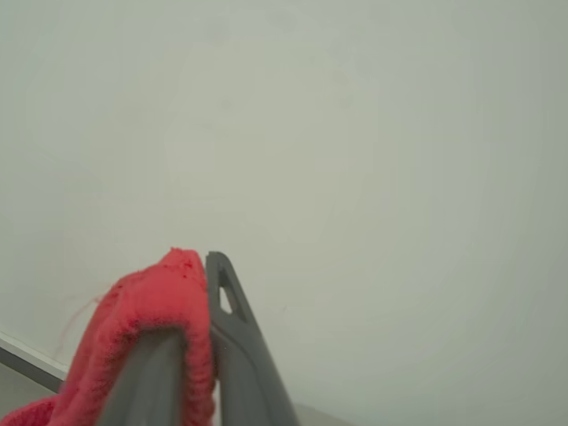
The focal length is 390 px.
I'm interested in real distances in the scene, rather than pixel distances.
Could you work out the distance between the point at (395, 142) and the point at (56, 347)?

Around 69 cm

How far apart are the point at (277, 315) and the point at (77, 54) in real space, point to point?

Around 52 cm

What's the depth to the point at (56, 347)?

Around 65 cm

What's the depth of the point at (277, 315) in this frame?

Around 60 cm

